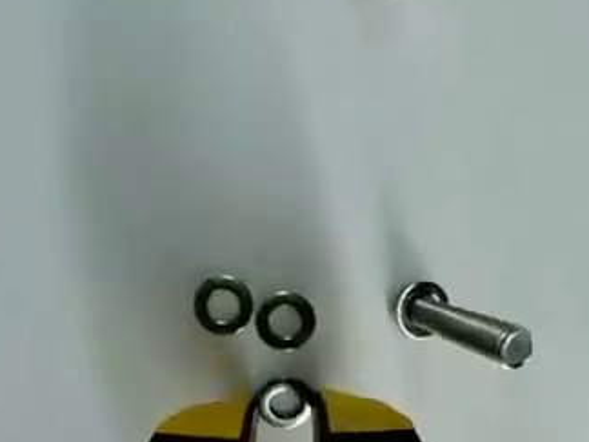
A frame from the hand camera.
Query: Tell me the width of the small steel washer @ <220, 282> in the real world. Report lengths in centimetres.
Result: 1.9
